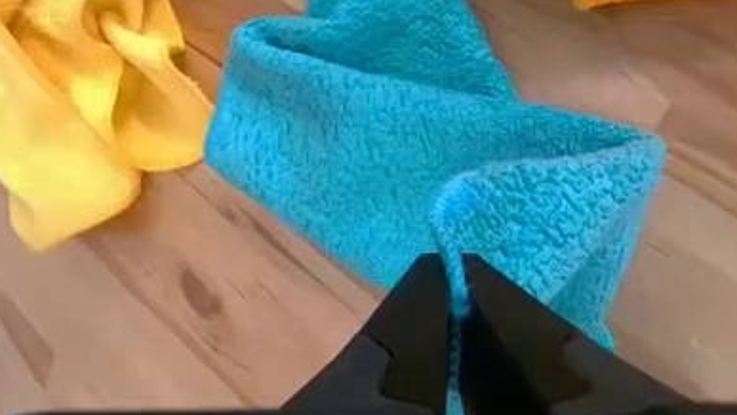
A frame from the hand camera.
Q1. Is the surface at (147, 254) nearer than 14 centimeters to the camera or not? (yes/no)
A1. no

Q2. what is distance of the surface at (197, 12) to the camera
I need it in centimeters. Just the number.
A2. 30

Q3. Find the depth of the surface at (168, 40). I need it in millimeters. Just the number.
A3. 300

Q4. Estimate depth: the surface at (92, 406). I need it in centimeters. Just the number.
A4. 38

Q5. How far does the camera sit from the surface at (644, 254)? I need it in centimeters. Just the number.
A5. 20

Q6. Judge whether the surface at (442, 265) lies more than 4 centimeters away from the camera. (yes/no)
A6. yes

